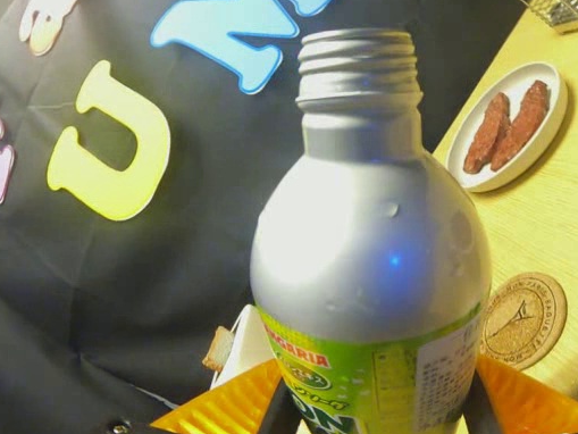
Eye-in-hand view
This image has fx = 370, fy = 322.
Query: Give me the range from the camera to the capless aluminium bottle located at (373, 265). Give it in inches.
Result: 2.9 inches
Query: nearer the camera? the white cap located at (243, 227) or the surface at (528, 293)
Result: This image doesn't seem to have a white cap in it.
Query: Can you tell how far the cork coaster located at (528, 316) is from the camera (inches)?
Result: 8.4 inches
